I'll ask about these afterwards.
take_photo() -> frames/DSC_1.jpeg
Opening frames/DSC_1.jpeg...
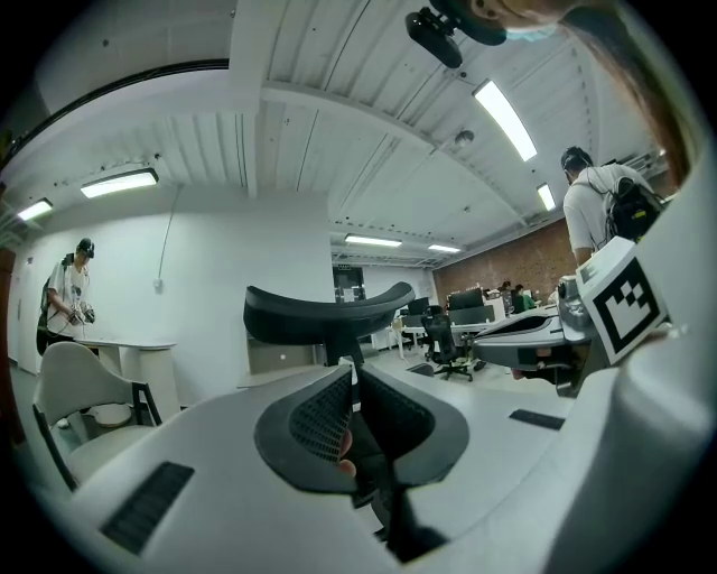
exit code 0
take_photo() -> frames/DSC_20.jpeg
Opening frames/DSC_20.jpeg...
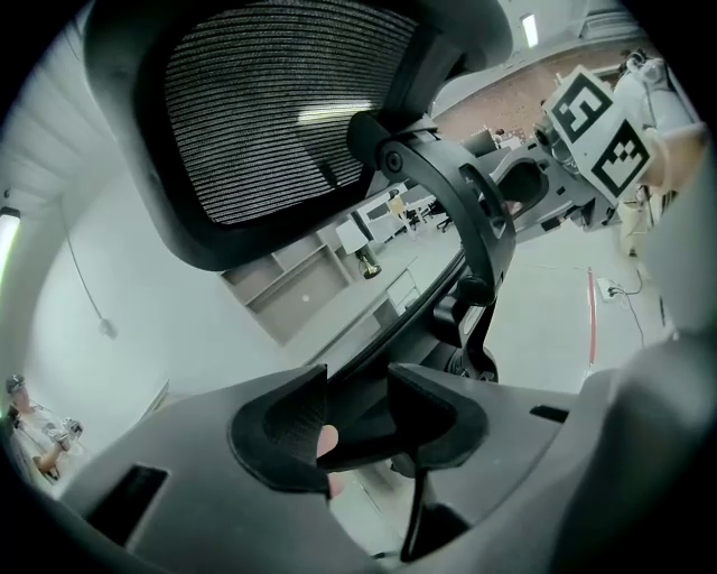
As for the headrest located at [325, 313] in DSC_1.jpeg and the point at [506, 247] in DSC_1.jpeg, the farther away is the point at [506, 247] in DSC_1.jpeg.
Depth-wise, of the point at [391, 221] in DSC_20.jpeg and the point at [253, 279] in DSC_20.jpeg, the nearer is the point at [253, 279] in DSC_20.jpeg.
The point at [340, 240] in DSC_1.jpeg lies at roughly 12 ft from the camera.
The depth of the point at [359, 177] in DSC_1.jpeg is 7 ft.
